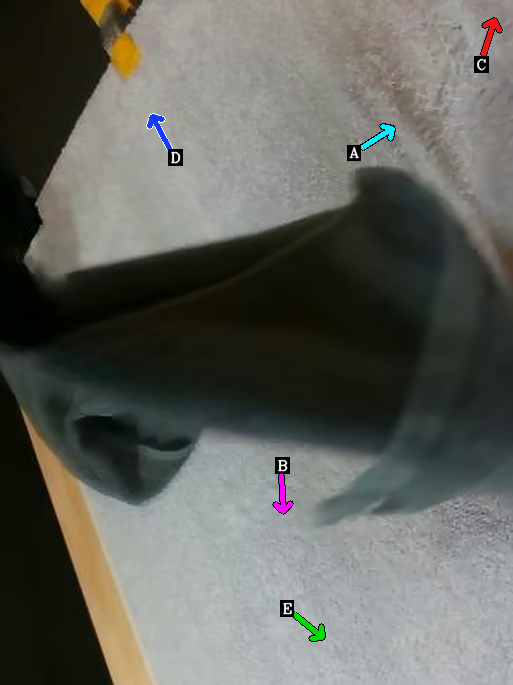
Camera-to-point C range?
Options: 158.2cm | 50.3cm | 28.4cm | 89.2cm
50.3cm

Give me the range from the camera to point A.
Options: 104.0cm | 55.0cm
55.0cm

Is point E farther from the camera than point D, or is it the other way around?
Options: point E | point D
point D

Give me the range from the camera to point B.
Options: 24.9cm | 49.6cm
49.6cm

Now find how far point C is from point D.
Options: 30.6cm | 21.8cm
30.6cm

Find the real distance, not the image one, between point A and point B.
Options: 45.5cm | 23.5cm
23.5cm

